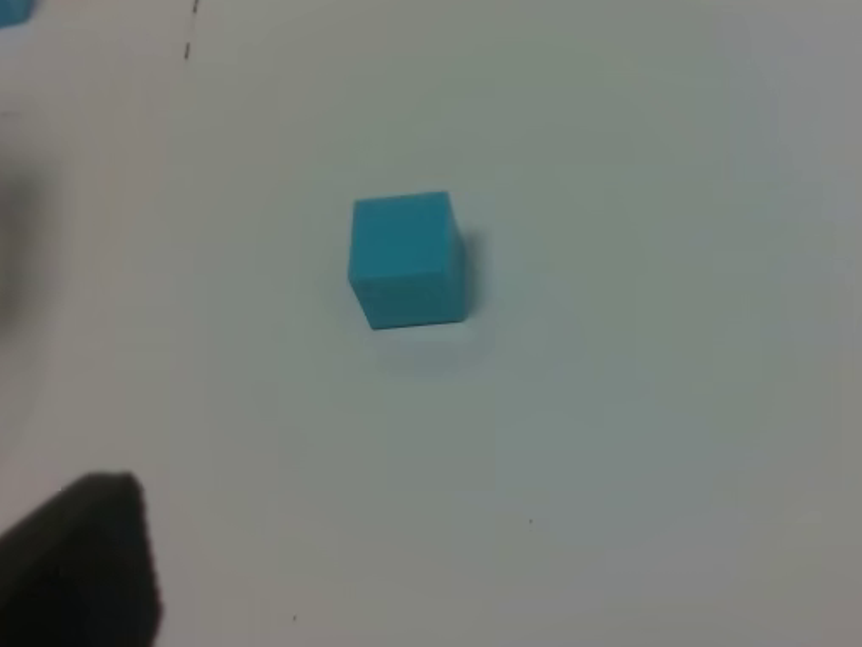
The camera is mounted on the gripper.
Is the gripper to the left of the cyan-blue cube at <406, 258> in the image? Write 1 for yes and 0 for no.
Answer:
0
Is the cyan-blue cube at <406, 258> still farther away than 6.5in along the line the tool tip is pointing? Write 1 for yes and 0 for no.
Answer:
1
